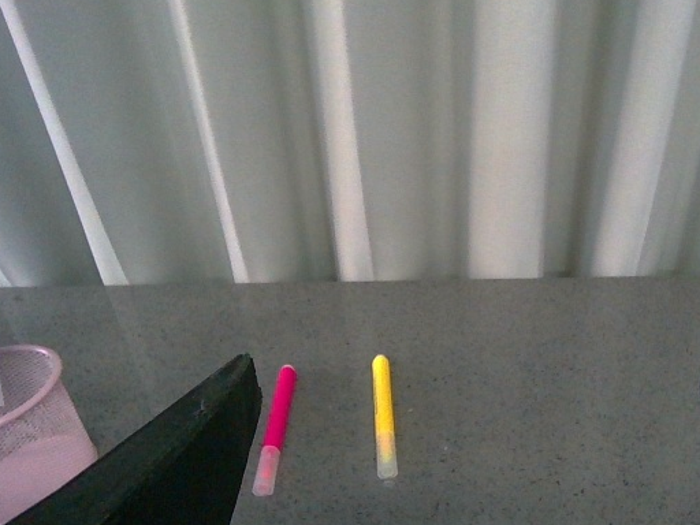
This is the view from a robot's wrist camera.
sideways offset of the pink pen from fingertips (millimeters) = 135 left
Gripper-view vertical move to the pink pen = down
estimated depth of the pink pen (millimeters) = 442
